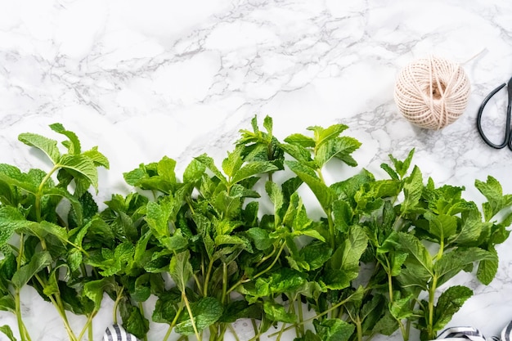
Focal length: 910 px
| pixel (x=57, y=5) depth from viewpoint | 817 millimeters |
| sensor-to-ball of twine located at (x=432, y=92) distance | 800 millimeters |
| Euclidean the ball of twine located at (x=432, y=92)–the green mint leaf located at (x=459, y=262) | 149 millimeters |
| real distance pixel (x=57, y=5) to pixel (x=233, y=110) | 183 millimeters |
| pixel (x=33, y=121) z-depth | 816 millimeters |
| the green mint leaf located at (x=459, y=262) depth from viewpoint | 785 millimeters |
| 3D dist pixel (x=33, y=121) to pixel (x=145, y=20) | 136 millimeters |
